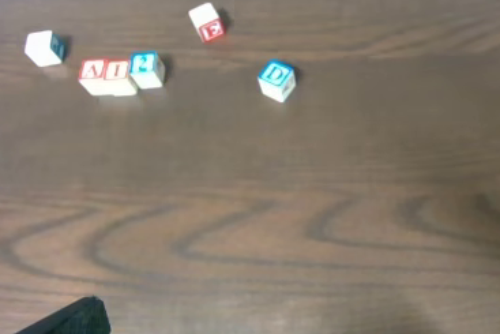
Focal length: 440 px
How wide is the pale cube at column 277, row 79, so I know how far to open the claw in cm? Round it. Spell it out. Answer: four centimetres
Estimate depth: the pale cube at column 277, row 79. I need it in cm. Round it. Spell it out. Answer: forty-nine centimetres
